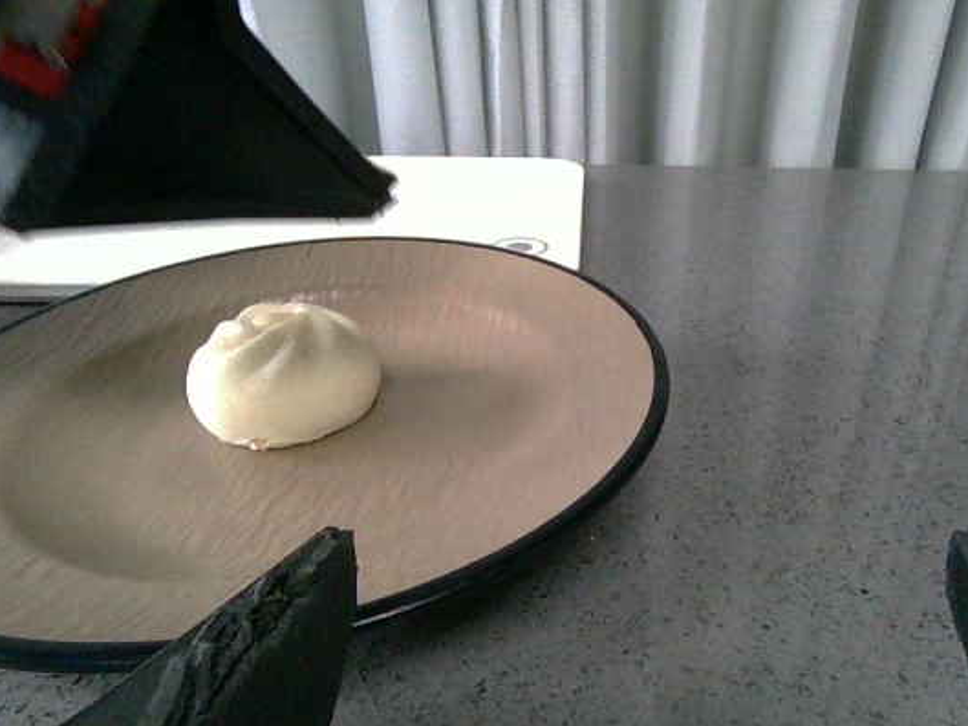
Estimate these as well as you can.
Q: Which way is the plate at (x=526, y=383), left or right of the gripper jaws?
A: Left
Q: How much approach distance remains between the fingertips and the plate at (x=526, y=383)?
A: ~143 mm
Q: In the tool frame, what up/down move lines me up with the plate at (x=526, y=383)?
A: Down by 55 mm
